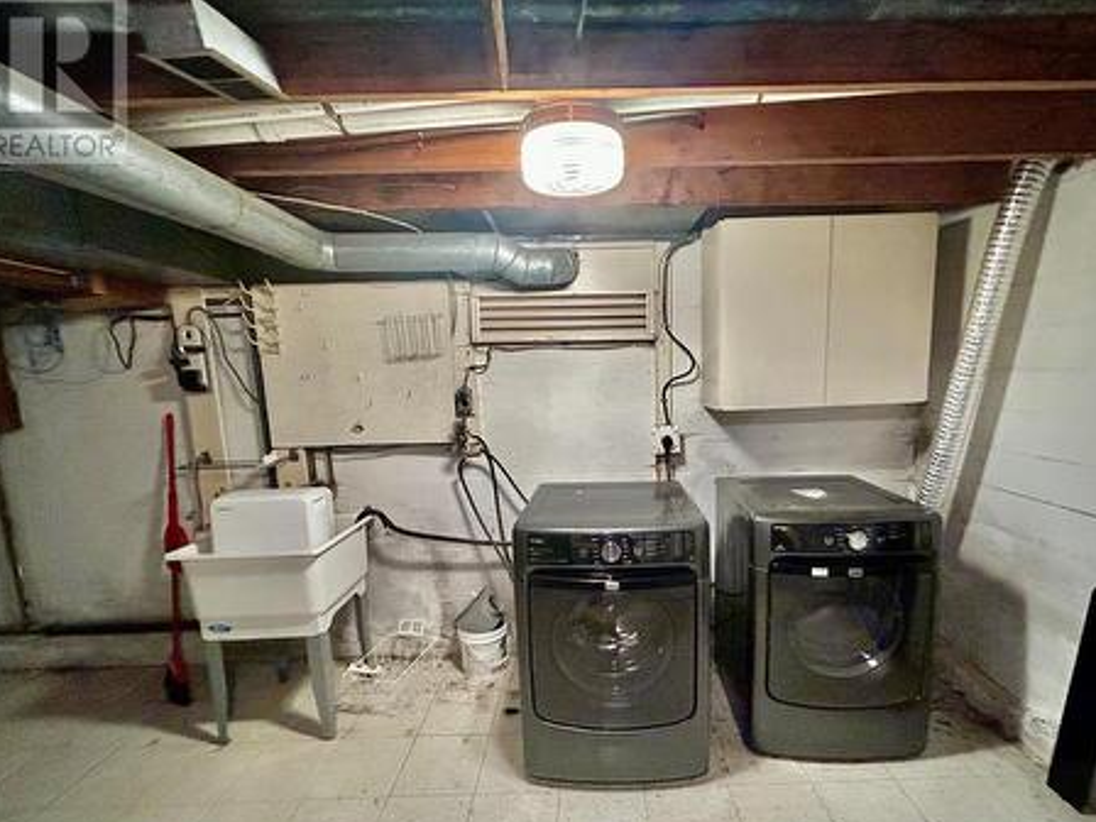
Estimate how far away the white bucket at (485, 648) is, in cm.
250.0
